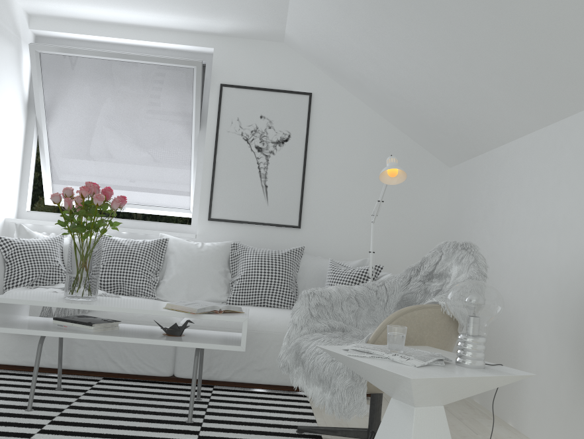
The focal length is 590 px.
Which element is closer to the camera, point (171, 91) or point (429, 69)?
point (429, 69)

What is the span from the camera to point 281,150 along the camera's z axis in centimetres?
461

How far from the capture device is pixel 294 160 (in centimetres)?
461

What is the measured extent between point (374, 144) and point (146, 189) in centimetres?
195

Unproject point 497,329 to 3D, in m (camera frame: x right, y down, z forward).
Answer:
(1.23, 0.66, 3.51)

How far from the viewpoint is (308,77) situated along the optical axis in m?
4.66

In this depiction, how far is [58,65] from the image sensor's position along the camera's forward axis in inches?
178

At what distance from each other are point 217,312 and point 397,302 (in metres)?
0.89

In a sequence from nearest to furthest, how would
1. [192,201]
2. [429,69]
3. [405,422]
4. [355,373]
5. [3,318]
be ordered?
[405,422] → [355,373] → [3,318] → [429,69] → [192,201]

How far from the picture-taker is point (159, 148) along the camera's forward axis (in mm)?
4819

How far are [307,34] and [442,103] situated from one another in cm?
112

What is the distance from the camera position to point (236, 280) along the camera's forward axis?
398 centimetres

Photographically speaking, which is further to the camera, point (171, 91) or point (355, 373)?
point (171, 91)

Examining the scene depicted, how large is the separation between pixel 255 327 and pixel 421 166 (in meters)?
2.03

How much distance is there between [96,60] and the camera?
4.49 metres

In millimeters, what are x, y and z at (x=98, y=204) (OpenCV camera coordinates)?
(-925, -71, 2799)

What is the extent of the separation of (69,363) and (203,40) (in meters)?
2.63

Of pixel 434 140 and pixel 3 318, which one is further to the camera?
pixel 434 140

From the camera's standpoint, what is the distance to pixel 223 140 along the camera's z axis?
4.58m

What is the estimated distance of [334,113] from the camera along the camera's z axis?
4.66 m

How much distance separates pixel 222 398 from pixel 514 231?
1.92 metres

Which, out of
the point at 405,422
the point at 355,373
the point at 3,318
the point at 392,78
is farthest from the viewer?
the point at 392,78

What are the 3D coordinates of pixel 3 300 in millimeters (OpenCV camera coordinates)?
(-1342, 378, 2714)
